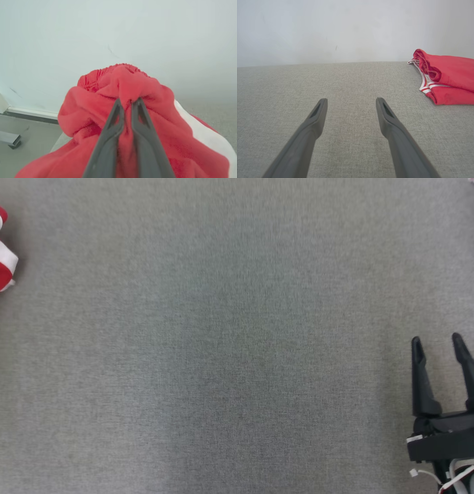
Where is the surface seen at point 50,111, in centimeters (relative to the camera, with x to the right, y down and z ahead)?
(-26.8, 9.1, 68.8)

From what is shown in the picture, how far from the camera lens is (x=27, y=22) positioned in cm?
46.8

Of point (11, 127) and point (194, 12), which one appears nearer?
point (194, 12)

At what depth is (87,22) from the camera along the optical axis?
0.409 m

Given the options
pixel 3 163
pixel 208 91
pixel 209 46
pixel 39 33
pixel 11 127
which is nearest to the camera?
pixel 209 46

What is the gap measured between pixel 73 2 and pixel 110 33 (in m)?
0.104

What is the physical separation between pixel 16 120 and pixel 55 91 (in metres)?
0.356

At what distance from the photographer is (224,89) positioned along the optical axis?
38.7 centimetres

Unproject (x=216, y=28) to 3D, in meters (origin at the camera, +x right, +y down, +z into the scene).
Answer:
(0.190, -0.117, 0.322)

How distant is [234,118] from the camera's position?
9.28 inches

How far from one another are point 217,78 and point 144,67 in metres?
0.168

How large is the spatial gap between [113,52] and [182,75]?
0.587 feet

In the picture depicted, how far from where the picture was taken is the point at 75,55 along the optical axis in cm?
47.8

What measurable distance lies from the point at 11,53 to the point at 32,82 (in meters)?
0.112

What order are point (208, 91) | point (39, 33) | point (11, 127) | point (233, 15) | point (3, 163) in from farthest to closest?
point (11, 127) → point (3, 163) → point (39, 33) → point (208, 91) → point (233, 15)

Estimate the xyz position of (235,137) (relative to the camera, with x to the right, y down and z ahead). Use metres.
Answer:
(0.153, 0.062, 0.209)

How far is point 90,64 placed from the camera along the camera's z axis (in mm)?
477

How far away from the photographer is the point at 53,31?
45.5 centimetres

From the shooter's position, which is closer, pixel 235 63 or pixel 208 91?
pixel 235 63

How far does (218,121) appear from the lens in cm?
23.5

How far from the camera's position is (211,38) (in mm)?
336

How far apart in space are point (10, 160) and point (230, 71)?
2.540 feet
